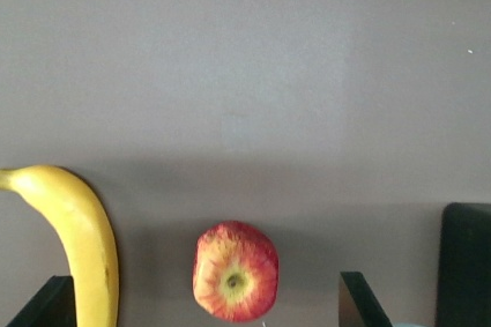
**Question:** Scanning this image right to left, as in Arabic, would you reach the banana after or before the centre?
**Answer:** after

**Question:** Suppose the frame were flipped horizontally; would the apple then be rightward of the banana?
**Answer:** no

